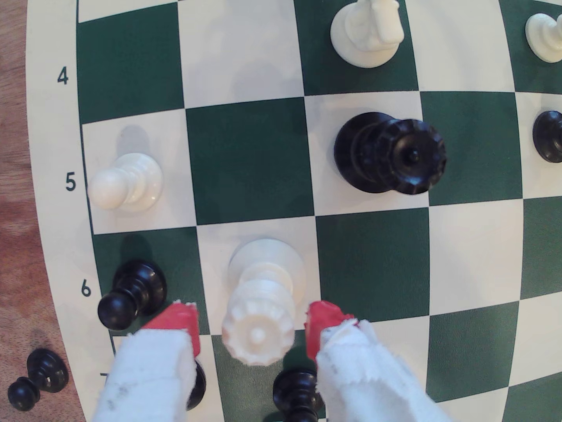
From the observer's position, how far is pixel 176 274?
0.15m

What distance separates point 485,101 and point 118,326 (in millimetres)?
135

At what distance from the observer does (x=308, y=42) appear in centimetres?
14.2

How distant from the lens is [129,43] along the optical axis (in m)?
0.14

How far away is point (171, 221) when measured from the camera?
5.92 inches

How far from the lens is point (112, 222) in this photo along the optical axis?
151 millimetres

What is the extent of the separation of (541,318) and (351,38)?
0.398 ft

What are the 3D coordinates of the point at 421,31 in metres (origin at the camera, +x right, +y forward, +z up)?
(0.046, 0.141, 0.059)

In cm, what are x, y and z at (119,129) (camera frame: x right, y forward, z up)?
(-5.2, 14.7, 2.7)

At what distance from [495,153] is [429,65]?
3.6cm

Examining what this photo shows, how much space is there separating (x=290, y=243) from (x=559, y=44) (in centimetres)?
12.0

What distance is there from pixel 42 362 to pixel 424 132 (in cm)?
15.0

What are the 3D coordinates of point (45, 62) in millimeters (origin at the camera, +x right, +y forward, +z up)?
(-82, 144, 53)

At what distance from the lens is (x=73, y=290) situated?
15.4 centimetres

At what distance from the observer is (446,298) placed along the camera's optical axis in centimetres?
15.2

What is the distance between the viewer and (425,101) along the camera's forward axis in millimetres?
144

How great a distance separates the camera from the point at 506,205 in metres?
0.15

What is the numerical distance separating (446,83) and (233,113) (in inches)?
2.73
